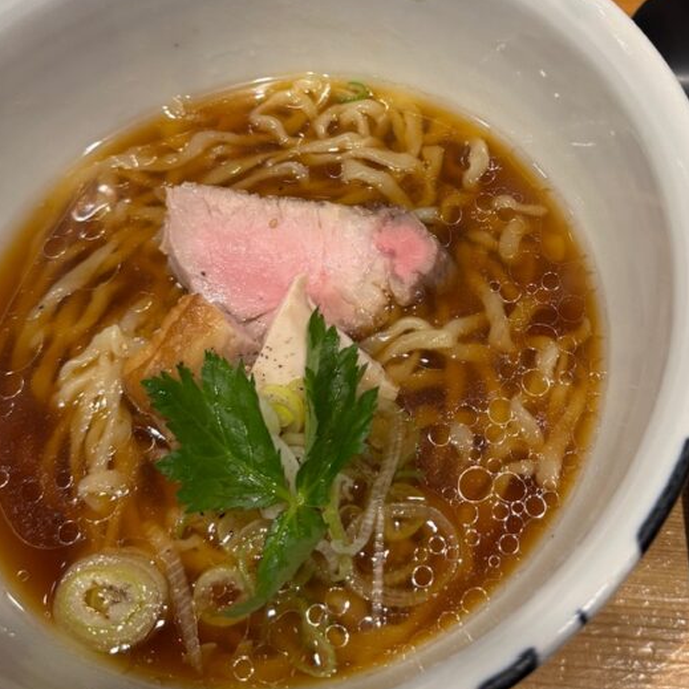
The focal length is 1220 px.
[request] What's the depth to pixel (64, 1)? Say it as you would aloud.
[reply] twenty-eight centimetres
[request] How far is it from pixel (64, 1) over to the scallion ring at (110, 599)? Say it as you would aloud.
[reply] thirteen centimetres
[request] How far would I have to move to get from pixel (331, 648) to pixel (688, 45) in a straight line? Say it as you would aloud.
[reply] eighteen centimetres
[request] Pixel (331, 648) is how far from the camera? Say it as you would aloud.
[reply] twenty-five centimetres
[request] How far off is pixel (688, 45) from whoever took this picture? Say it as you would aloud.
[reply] thirty-four centimetres
